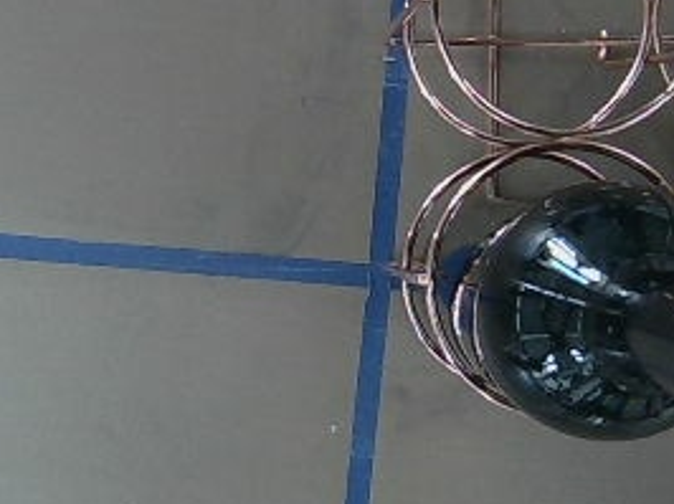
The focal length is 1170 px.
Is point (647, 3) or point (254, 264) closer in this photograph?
point (647, 3)

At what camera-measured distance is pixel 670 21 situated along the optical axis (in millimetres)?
483

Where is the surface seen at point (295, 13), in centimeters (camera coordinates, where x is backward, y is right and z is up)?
(-47.3, -1.7, 9.5)

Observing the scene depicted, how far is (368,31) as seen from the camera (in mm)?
475

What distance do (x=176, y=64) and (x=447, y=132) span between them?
11.3 centimetres

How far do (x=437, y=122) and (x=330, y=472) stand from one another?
0.150 meters

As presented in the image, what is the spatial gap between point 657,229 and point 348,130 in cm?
18.6

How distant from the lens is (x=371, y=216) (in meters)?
0.479

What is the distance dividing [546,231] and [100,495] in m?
0.245

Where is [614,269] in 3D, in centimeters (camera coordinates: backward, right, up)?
(-30.6, 7.1, -0.5)

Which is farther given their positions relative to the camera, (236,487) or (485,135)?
(236,487)

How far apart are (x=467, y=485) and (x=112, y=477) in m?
0.147

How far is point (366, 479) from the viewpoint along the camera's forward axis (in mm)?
484

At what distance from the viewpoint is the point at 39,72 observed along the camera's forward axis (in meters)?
0.467

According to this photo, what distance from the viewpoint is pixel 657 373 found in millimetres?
257

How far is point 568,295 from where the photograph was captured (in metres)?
0.308

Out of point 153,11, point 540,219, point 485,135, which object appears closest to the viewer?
point 540,219

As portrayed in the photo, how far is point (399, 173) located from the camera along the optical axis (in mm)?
479

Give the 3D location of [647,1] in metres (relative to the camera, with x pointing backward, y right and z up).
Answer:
(-0.435, 0.111, 0.090)

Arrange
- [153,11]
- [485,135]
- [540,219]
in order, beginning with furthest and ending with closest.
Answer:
[153,11]
[485,135]
[540,219]

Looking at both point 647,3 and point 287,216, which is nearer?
point 647,3

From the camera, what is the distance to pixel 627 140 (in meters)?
0.483

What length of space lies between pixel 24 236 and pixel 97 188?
0.118 feet
